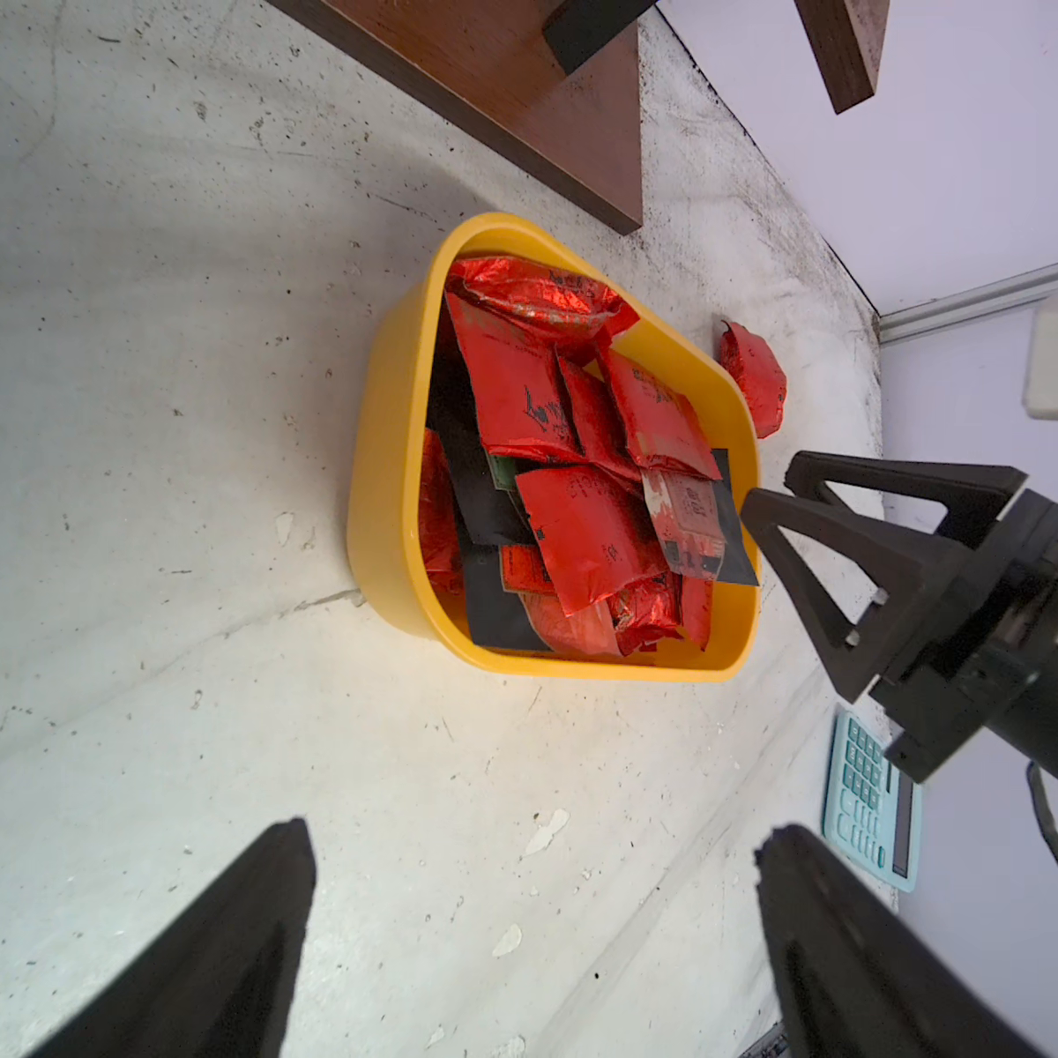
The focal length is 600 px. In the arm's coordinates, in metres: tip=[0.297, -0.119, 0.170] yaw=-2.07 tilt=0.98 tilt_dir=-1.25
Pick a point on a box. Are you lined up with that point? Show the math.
Box: at (382, 475)
Going straight down, the gripper lands at: (217, 744)
Error right in the picture ≈ 0.027 m
Error up in the picture ≈ 0.083 m
Picture right, in the arm's axes = (cos(yaw), sin(yaw)) = (cos(-2.07), sin(-2.07)) = (-0.479, -0.878)
Picture up, in the arm's axes = (-sin(yaw), cos(yaw)) = (0.878, -0.479)
Move = error right × picture right + error up × picture up = 0.027 × (-0.479, -0.878) + 0.083 × (0.878, -0.479) = (0.060, -0.063) m
Goal = tip + move = (0.297, -0.119) + (0.060, -0.063) = (0.357, -0.182) m
Distance to move = √(0.060² + (-0.063)²) = 0.087 m
Lined up (within 0.02 m)? 0.087 ≥ 0.02, so no
